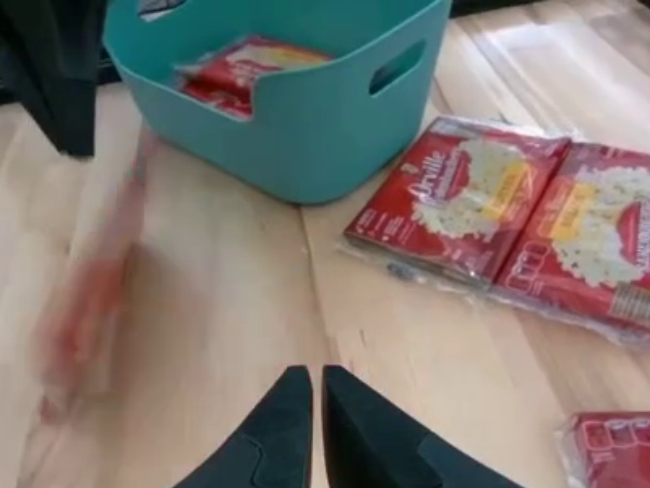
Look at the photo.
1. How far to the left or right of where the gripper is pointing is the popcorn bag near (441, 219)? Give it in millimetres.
right by 104 millimetres
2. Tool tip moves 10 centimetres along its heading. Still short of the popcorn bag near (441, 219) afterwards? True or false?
true
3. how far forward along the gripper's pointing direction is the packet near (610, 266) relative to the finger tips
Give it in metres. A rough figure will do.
0.20 metres
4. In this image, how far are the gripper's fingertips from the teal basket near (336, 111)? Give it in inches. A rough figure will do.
10 inches
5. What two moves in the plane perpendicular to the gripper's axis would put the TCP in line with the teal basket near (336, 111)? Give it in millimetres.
right by 31 millimetres, up by 49 millimetres
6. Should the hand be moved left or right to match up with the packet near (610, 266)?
right
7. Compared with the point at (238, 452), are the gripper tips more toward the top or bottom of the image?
top
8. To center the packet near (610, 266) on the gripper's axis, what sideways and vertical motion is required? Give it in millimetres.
right by 189 millimetres, down by 35 millimetres
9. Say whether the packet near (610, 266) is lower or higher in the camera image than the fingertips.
higher
